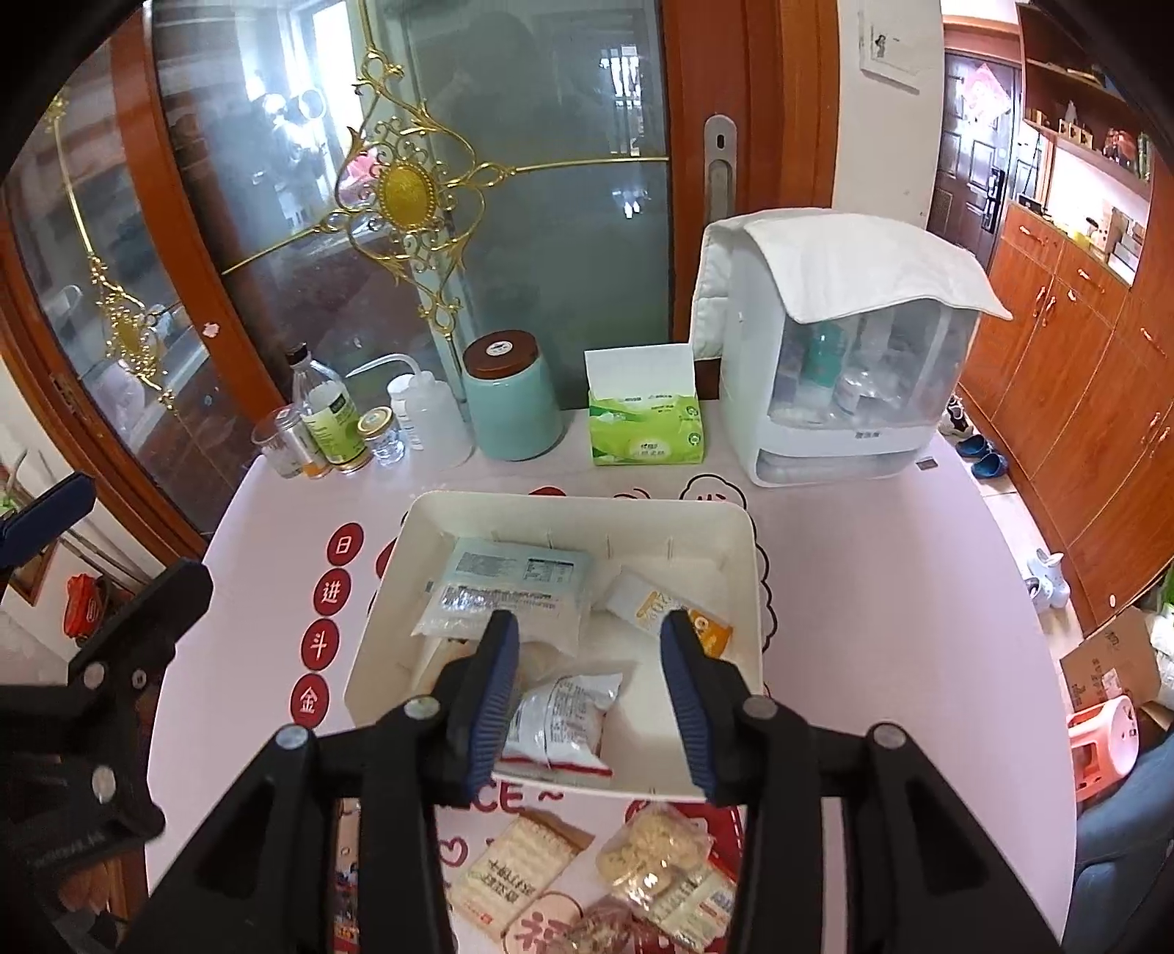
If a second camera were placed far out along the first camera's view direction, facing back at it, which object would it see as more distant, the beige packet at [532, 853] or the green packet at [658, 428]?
The beige packet

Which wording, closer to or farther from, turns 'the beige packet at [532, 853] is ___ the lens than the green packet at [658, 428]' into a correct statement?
Closer to

